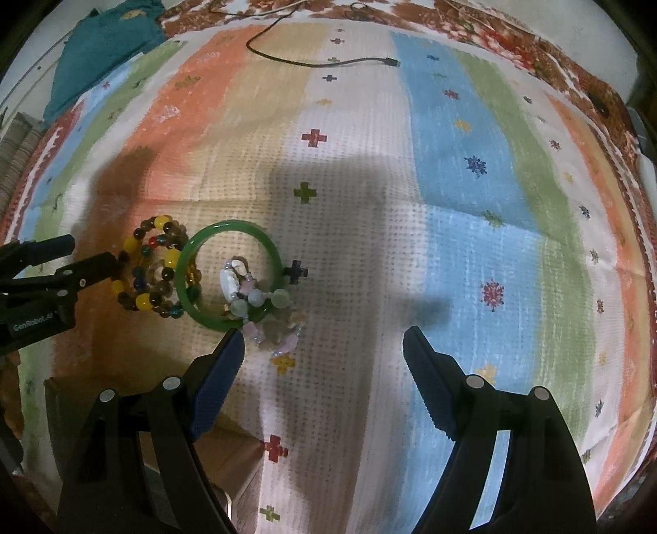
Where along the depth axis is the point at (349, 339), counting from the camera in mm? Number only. 145
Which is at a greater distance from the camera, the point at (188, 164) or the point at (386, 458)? point at (188, 164)
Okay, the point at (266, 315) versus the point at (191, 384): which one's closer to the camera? point at (191, 384)
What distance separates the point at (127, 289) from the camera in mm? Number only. 153
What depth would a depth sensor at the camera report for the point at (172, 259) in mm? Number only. 149
